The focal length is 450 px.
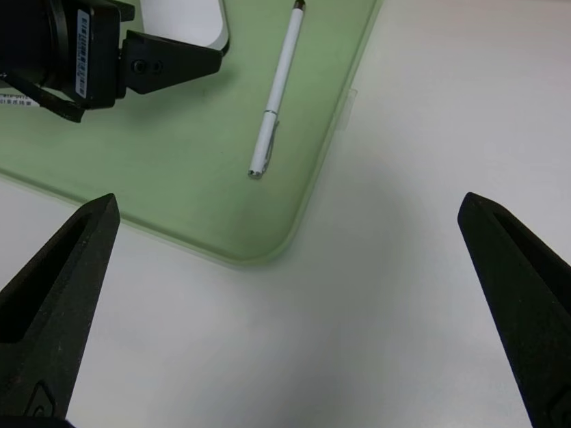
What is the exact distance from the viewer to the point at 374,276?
27.2cm

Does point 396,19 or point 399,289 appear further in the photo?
point 396,19

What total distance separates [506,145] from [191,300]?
0.218 m

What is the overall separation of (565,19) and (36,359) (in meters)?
0.338

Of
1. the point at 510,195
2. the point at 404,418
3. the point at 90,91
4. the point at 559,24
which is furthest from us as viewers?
the point at 559,24

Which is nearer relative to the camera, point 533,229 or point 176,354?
point 533,229

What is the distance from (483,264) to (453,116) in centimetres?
20.3

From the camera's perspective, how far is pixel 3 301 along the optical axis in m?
0.075

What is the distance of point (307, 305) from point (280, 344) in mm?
29

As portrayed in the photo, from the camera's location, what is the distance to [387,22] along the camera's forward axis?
317mm

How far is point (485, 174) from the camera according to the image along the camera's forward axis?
27.4cm

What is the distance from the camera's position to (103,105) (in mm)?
228

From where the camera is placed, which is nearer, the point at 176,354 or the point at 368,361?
the point at 368,361

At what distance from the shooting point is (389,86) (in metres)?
0.303

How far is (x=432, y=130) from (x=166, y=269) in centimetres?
19.8

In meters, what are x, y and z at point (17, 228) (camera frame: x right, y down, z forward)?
(-0.219, 0.012, 0.344)

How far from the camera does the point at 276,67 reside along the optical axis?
323 mm

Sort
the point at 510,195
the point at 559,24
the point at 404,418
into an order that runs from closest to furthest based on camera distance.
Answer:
1. the point at 404,418
2. the point at 510,195
3. the point at 559,24

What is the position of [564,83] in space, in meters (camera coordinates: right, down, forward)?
(0.165, -0.078, 0.278)

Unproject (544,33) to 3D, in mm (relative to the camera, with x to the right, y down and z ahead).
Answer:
(159, -111, 290)

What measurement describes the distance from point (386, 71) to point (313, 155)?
0.246 ft

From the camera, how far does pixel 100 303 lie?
1.011 ft

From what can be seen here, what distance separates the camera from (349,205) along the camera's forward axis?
0.941 ft
